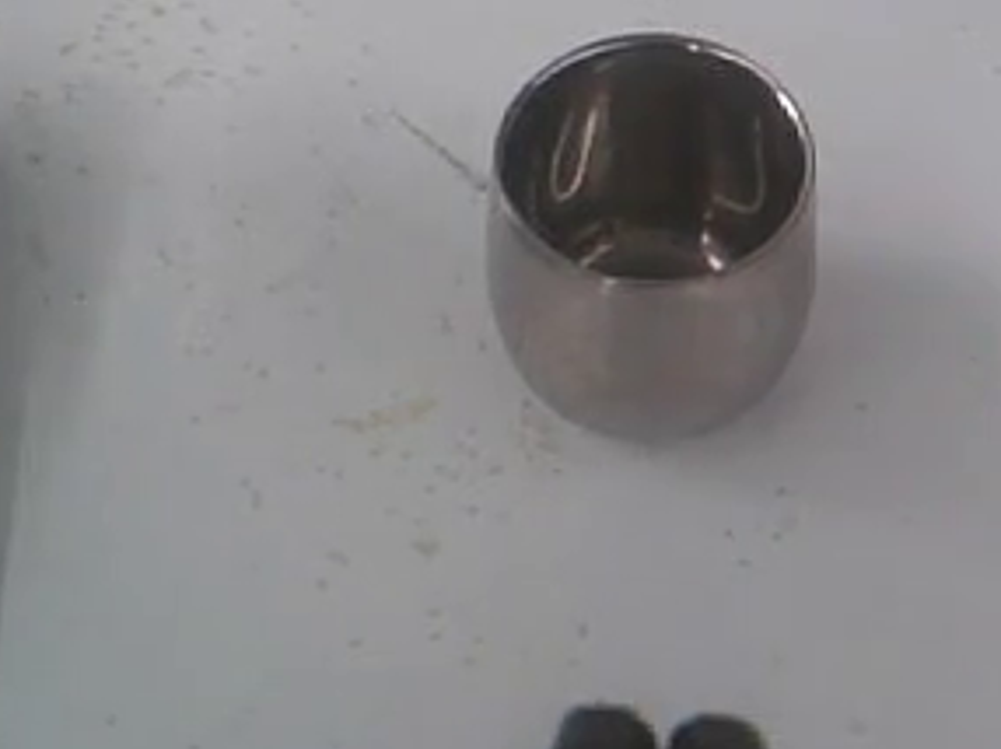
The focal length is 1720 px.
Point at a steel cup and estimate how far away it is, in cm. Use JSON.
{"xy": [649, 232], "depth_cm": 42.3}
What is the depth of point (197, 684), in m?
0.383
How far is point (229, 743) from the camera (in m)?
0.376
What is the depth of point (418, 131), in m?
0.464
